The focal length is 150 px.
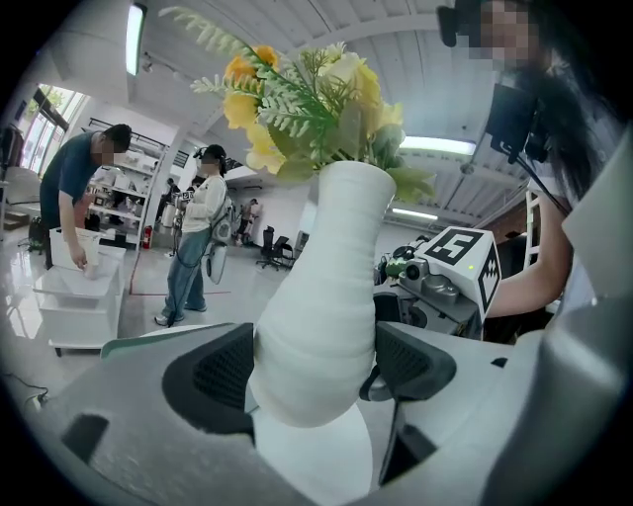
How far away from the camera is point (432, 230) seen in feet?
14.135

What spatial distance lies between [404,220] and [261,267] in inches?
196.07

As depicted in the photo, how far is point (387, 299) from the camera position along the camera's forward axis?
173 mm

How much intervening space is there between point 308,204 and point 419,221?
3.749 m

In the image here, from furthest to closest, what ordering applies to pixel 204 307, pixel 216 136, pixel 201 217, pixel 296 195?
1. pixel 296 195
2. pixel 216 136
3. pixel 204 307
4. pixel 201 217

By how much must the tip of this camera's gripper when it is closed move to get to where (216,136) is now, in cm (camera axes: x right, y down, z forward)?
(-230.3, -273.8, 242.1)

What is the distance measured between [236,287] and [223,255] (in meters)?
1.190

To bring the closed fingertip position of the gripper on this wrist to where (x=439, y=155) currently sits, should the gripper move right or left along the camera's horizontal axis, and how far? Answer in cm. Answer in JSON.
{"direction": "right", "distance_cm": 192.6}

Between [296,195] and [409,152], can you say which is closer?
[409,152]

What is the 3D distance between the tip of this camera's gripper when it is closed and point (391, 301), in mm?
104

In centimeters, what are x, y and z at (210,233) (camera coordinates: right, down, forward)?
(-86.0, -16.0, 106.4)

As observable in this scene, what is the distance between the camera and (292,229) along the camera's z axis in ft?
15.104

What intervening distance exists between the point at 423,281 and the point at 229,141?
4318 mm

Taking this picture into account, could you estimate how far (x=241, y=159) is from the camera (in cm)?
323.7

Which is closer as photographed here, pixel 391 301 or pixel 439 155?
pixel 391 301

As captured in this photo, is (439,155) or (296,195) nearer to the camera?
(439,155)

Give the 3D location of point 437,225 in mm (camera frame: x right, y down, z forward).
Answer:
(3868, -881, 3962)

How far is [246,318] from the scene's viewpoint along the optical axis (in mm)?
1508

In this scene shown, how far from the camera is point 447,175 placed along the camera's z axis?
2.037 m

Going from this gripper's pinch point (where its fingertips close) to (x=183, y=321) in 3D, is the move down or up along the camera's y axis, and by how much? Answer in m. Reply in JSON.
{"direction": "down", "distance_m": 0.564}

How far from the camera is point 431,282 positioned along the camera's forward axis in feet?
0.443

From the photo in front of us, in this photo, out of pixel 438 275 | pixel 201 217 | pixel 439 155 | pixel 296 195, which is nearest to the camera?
pixel 438 275

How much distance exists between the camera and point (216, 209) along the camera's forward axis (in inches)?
39.50

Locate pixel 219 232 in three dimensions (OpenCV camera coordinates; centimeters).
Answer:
(-79.5, -17.0, 109.8)

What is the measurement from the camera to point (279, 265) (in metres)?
4.516

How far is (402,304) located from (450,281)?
6.2cm

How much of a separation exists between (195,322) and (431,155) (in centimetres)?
375.7
